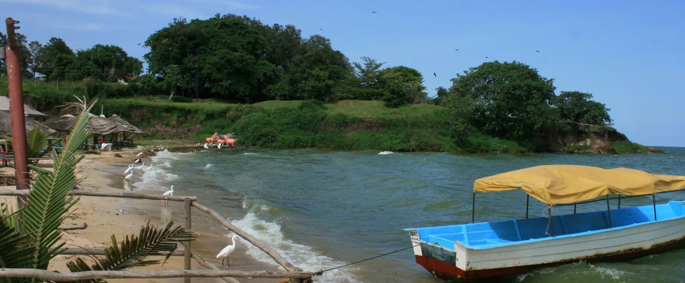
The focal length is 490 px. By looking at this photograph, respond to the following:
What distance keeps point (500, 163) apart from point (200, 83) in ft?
120

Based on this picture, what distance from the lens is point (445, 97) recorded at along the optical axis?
209ft

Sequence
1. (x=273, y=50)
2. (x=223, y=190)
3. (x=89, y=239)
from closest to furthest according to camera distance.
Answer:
(x=89, y=239), (x=223, y=190), (x=273, y=50)

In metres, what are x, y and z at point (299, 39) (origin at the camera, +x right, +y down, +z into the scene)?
(-6.45, -15.31, 73.75)

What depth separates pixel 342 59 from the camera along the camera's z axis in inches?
2749

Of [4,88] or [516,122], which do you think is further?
[516,122]

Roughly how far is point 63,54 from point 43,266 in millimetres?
57998

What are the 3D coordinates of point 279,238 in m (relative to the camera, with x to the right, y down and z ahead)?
(-1.46, 2.25, 11.46)

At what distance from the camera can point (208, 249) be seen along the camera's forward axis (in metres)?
9.28

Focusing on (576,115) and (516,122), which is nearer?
(516,122)

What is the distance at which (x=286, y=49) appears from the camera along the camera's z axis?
70.6m

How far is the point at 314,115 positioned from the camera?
48688mm

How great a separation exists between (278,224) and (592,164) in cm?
2751

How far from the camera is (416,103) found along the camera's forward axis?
61031 mm

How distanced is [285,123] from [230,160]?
1663cm

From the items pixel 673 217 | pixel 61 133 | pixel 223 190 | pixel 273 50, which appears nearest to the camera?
pixel 673 217

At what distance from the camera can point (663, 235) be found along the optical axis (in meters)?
10.7

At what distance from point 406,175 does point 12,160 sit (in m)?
17.0

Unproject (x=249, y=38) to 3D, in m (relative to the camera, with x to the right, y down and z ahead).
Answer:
(-10.84, -11.98, 57.38)

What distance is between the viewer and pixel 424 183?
21.8 m

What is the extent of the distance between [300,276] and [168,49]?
181 feet

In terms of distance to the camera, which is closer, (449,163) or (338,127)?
(449,163)

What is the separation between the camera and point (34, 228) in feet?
11.6
